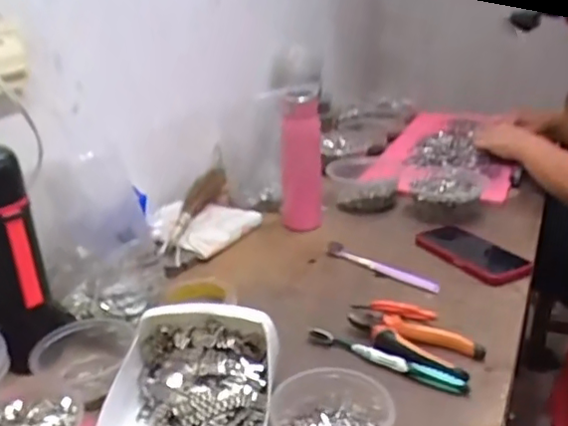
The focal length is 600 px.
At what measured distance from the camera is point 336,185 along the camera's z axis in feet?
3.415

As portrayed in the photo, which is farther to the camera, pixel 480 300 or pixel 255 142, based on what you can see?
pixel 255 142

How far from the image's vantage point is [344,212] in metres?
1.077

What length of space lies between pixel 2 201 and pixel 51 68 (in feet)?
0.998

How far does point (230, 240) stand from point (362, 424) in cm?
45.4

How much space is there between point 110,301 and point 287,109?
407 millimetres

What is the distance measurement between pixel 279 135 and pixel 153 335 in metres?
0.449

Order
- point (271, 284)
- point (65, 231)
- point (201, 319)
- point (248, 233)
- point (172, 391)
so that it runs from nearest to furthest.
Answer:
point (172, 391)
point (201, 319)
point (65, 231)
point (271, 284)
point (248, 233)

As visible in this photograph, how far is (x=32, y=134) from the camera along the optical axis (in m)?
0.676

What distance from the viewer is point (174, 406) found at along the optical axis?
1.801 feet

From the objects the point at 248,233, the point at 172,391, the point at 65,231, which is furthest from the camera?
the point at 248,233

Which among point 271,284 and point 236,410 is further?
point 271,284

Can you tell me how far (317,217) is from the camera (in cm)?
108.2

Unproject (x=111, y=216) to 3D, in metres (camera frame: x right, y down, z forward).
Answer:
(-0.204, 0.004, 0.707)

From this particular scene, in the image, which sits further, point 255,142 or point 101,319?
point 255,142

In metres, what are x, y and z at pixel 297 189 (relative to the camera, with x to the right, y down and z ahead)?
(0.024, -0.041, 1.049)

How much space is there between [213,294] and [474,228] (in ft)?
1.463

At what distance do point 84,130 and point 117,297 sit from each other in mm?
310

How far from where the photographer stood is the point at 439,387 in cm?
61.2

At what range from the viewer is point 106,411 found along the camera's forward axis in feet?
1.834

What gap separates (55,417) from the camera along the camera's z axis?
502 millimetres

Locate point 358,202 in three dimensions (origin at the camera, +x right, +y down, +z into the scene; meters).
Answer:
(0.130, -0.018, 1.052)

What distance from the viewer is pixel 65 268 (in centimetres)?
74.5
